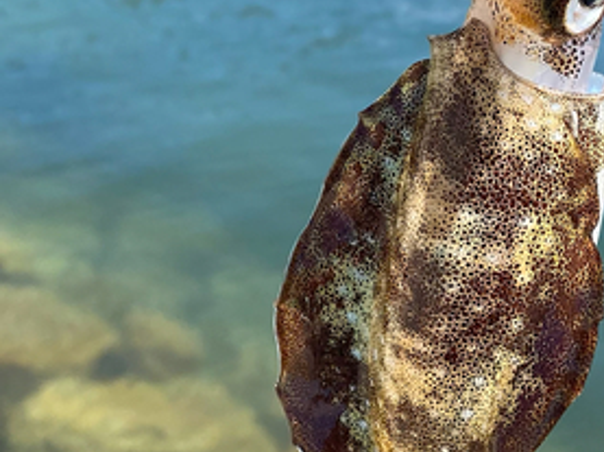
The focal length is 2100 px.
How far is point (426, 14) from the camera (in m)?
4.688
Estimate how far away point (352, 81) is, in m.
4.454
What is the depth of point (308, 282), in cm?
252.9
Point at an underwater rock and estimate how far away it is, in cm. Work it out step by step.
Pixel: (138, 433)
Edges: (9, 426), (271, 439)
Apparent span = sqrt((271 - 9)**2 + (439 - 426)**2) = 262 px
Real span ~ 40.9 cm
Depth = focal length * real span / apparent span = 2100 * 40.9 / 262 = 327.8 cm
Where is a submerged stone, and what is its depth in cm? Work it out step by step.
Pixel: (160, 346)
Edges: (125, 330), (199, 363)
Apparent span = sqrt((199 - 125)**2 + (363 - 330)**2) = 81 px
Real span ~ 13.7 cm
Depth = focal length * real span / apparent span = 2100 * 13.7 / 81 = 355.2 cm
